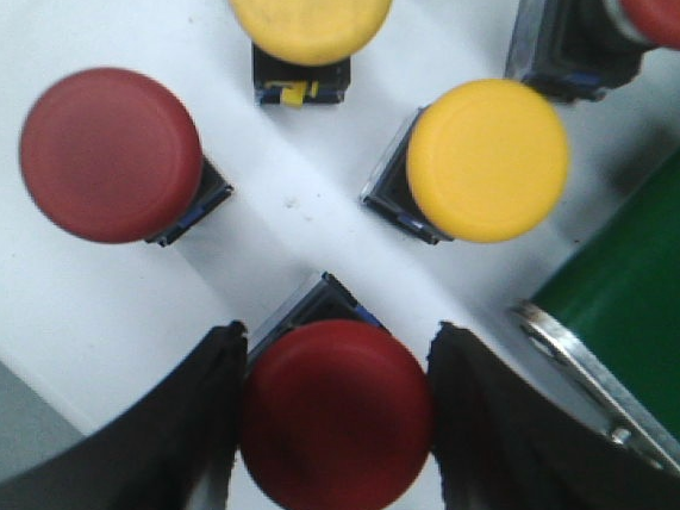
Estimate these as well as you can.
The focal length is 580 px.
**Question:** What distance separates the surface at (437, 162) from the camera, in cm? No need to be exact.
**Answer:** 13 cm

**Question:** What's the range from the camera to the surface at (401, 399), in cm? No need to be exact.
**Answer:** 11 cm

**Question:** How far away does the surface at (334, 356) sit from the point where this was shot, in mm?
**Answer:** 113 mm

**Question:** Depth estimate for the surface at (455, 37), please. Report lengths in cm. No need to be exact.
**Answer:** 21 cm

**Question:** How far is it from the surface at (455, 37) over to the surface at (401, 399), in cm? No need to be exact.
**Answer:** 14 cm

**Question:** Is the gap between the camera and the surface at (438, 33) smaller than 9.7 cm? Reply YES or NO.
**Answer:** NO

